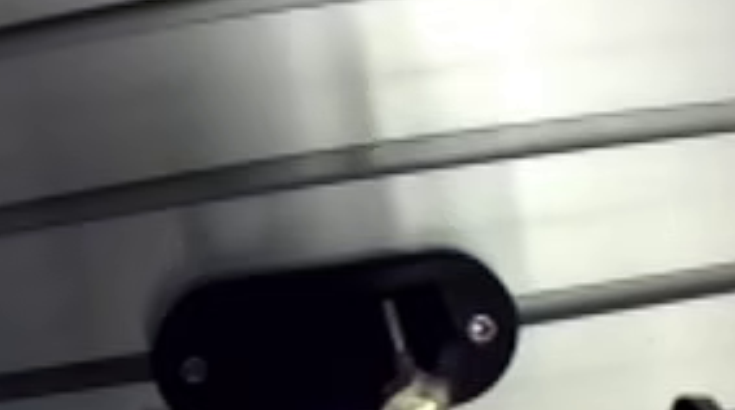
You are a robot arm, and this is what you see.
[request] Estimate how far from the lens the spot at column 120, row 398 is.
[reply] Its depth is about 28.4cm.
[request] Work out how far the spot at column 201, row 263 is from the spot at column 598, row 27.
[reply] approx 13.2cm
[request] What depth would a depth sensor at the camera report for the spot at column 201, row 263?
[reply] Looks like 27.8cm.
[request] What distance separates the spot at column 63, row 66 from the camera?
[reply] The camera is 26.5cm from the spot at column 63, row 66.
